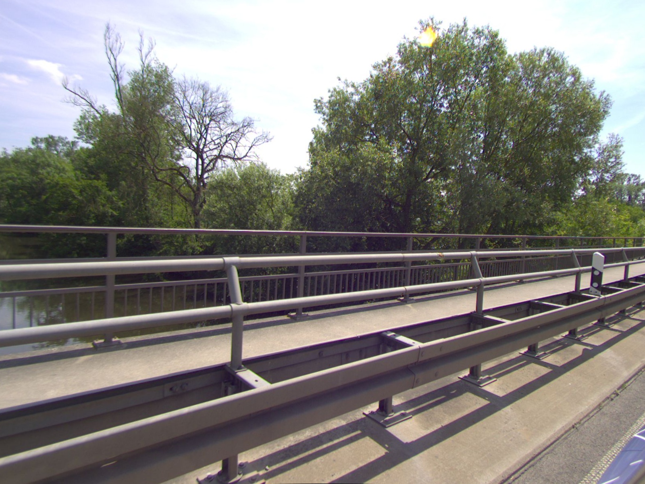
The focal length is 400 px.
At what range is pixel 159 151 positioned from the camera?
49.5 m

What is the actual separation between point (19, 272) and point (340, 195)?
19429mm

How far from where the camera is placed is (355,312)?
30.4 meters

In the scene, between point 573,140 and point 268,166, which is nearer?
point 573,140

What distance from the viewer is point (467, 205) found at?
19.6 m

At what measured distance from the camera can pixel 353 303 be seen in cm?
2501

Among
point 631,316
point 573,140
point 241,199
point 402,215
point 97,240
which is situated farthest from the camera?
point 97,240

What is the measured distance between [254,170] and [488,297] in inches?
809

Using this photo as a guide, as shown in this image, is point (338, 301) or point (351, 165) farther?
point (338, 301)

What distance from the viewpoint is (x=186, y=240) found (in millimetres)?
47065

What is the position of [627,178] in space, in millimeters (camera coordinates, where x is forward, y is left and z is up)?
(18672, -14328, 2875)

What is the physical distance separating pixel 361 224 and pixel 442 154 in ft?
21.1

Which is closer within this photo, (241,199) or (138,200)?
(241,199)

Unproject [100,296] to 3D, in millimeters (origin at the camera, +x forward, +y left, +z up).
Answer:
(58639, 32299, -7614)

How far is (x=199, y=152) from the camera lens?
4245 cm

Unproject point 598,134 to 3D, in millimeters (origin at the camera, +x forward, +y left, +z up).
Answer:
(21844, -15171, 5699)

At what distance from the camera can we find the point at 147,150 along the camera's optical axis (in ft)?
159

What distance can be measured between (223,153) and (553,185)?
33.3m

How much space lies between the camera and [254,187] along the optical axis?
26143mm

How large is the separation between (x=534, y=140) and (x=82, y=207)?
57.8 m

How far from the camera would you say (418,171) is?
20167 millimetres

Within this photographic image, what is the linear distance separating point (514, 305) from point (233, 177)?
22651 mm

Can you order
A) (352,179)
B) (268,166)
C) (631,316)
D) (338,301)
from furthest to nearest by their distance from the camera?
(338,301) → (268,166) → (352,179) → (631,316)
